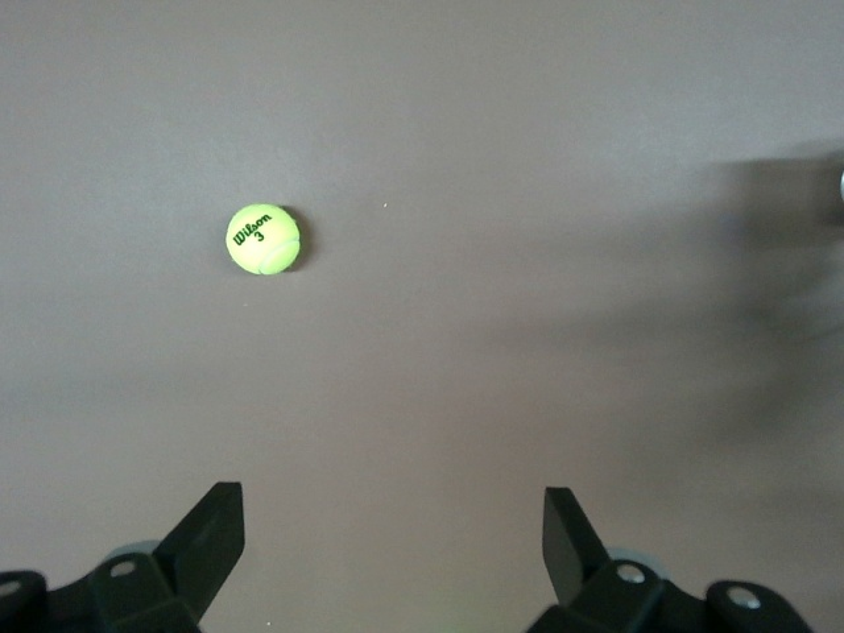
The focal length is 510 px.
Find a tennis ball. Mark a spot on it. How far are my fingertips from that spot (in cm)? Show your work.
Where the fingertips would meet: pixel (394, 515), depth: about 16.4 cm
Tennis ball: pixel (261, 236), depth: about 47.5 cm
Forward = object depth - fingertip depth = 47.5 - 16.4 = 31.1 cm
Right of the fingertips: about -14.3 cm
Down from the fingertips: about -14.2 cm
Total distance = sqrt(forward^2 + right^2 + down^2) = sqrt(31.1^2 + (-14.3)^2 + (-14.2)^2) = 37.1 cm
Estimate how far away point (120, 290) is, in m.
0.544
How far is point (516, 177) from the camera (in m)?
0.521
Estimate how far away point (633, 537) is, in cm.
60.8
